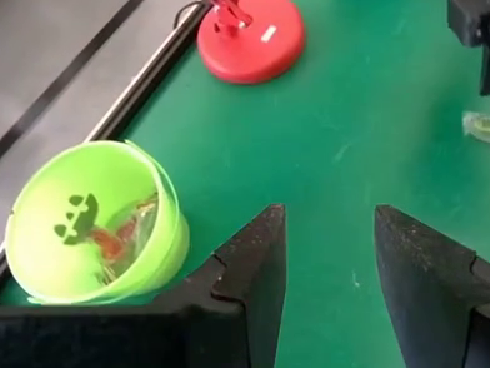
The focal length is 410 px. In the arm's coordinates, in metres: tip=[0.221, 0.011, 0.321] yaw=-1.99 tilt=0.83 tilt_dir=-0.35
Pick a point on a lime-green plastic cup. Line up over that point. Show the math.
Lime-green plastic cup: at (93, 254)
Where the gripper would land: (332, 322)
Gap right in the picture: about -0.256 m
Gap up in the picture: about 0.069 m
Picture right, in the arm's axes = (cos(yaw), sin(yaw)) = (cos(-1.99), sin(-1.99)) = (-0.407, -0.913)
Picture up, in the arm's axes = (-sin(yaw), cos(yaw)) = (0.913, -0.407)
Move = gap right * picture right + gap up * picture up = -0.256 * (-0.407, -0.913) + 0.069 * (0.913, -0.407) = (0.167, 0.206) m
New position = tip + move = (0.221, 0.011) + (0.167, 0.206) = (0.388, 0.217) m
Length of the move = sqrt(0.167^2 + 0.206^2) = 0.265 m
Already lined up (within 0.02 m)? 0.265 >= 0.02, so no
